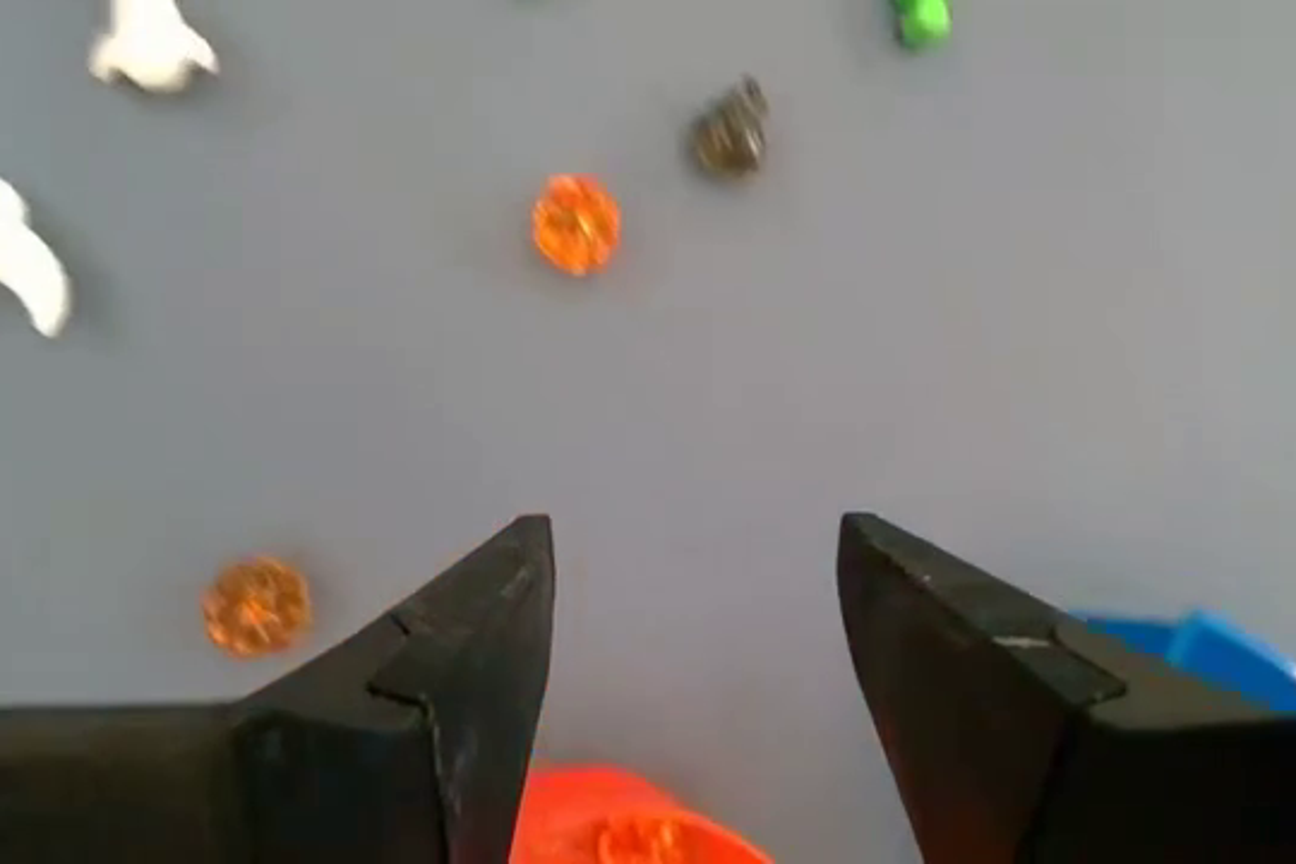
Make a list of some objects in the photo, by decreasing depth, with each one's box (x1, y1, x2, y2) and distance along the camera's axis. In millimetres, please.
- dark brown figurine: [691, 77, 768, 180], 209 mm
- white ghost figurine: [89, 0, 218, 94], 172 mm

